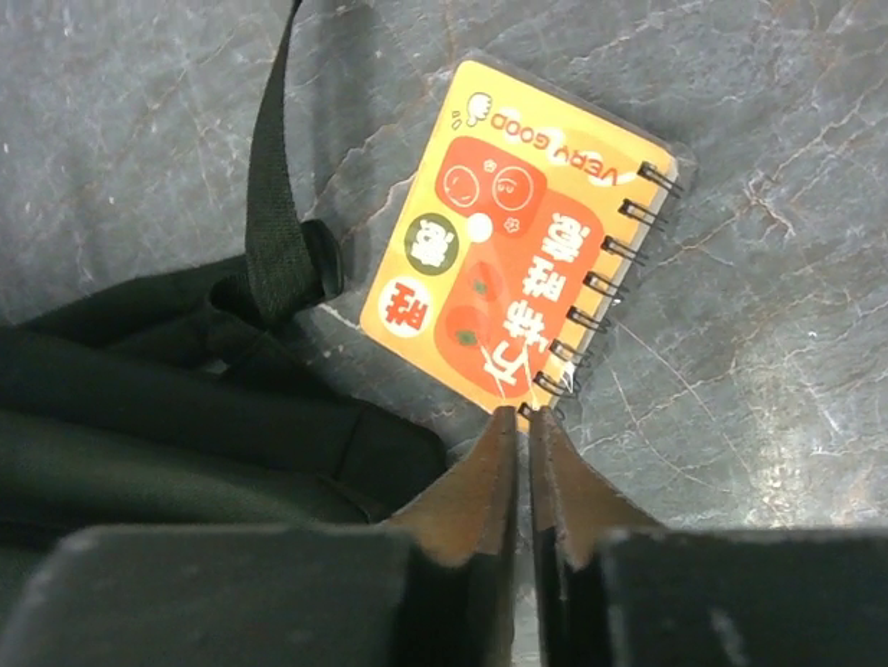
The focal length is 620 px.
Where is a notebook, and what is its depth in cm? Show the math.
Position in the image: (544, 183)
Opposite edges: (443, 382), (582, 103)
Span in pixels = sqrt((582 - 443)^2 + (382 - 103)^2) = 312 px
Real span ≈ 10.7 cm
Depth = focal length * real span / span in pixels = 620 * 10.7 / 312 = 21.3 cm
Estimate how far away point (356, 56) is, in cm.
22.6
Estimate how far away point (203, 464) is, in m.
0.186
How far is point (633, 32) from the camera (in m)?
0.199
